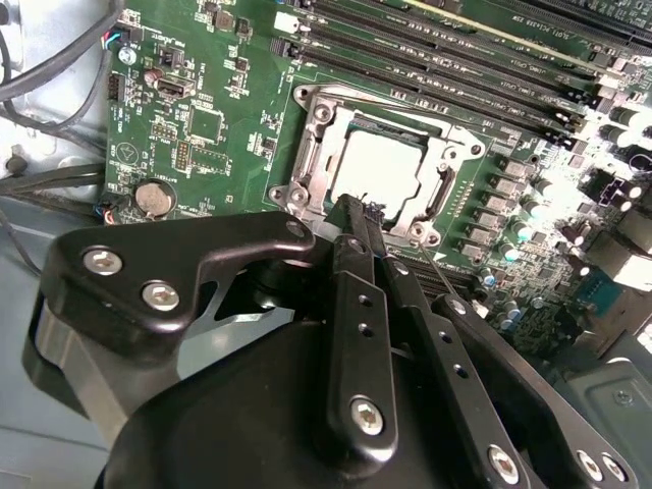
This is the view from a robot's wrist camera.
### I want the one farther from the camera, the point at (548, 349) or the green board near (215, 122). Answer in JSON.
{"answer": "point at (548, 349)"}

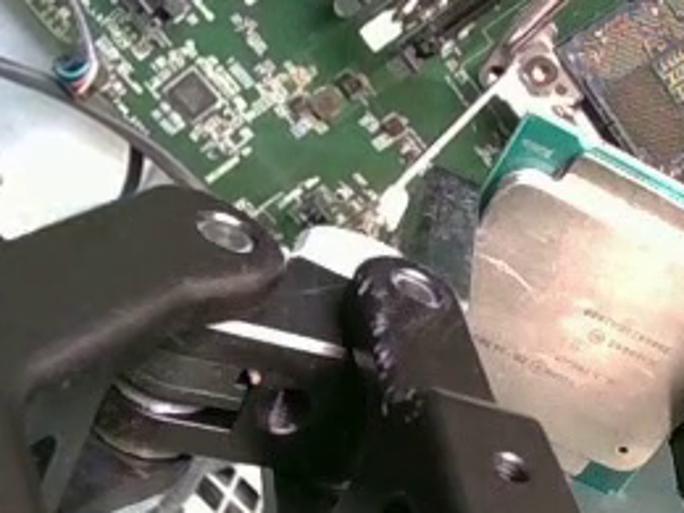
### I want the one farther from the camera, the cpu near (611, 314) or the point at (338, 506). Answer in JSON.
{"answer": "cpu near (611, 314)"}

